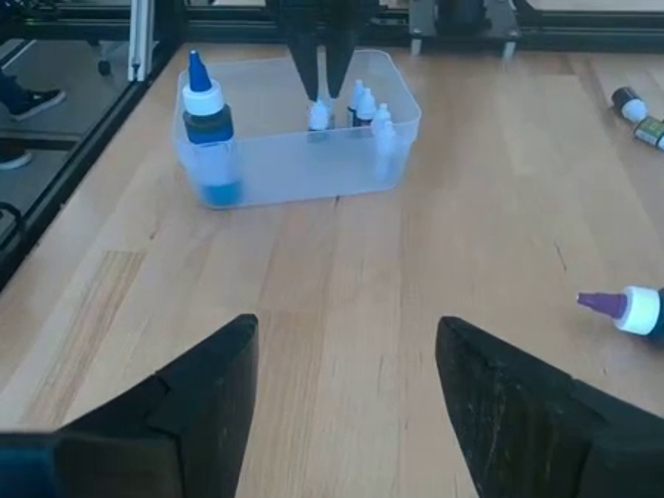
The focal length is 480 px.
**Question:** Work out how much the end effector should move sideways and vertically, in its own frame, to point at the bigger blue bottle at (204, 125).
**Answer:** 8.2 cm left / 2.8 cm up

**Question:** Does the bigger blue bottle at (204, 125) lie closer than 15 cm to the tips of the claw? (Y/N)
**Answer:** N

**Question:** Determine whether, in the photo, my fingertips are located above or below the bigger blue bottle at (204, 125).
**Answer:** below

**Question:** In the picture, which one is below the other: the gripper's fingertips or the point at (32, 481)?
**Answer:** the point at (32, 481)

